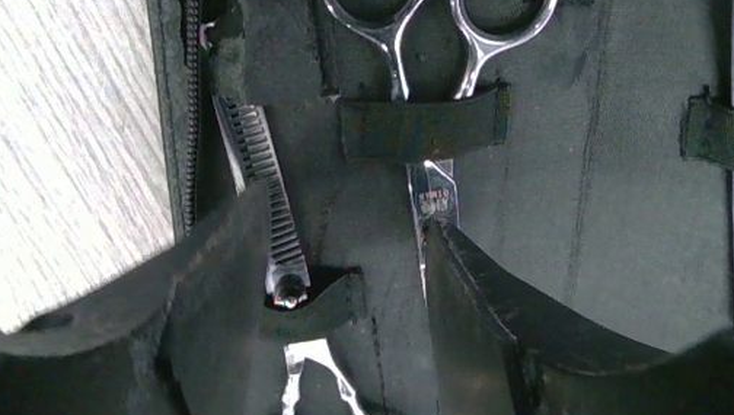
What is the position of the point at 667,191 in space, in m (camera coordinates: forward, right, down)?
(0.164, 0.078, -0.004)

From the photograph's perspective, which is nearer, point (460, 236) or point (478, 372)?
point (478, 372)

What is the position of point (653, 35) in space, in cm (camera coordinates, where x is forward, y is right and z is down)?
(14.9, 6.8, -4.1)

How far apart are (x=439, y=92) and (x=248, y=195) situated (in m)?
0.052

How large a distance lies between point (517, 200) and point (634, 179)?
0.099 ft

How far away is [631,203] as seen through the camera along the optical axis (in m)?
0.169

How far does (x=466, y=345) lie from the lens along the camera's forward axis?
0.093 m

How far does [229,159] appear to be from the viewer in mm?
153

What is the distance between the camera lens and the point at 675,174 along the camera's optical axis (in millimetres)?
161

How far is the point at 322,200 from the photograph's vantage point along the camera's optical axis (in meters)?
0.163

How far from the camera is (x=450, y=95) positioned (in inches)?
6.03

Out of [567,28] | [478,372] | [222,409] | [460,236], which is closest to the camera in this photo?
[478,372]

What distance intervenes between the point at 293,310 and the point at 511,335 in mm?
96

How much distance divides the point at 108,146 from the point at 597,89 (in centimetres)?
12.3

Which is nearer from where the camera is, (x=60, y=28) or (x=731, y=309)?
(x=60, y=28)

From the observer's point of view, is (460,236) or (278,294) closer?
(460,236)

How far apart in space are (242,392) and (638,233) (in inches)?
4.40

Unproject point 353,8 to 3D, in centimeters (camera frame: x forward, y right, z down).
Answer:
(14.1, -0.3, -4.6)

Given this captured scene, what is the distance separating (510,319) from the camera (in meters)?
0.085

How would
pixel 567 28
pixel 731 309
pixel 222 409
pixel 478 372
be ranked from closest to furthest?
1. pixel 478 372
2. pixel 222 409
3. pixel 567 28
4. pixel 731 309

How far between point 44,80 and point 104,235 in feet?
0.138

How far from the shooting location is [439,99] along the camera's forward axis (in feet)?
0.503

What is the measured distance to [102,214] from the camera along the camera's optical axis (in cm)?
16.0
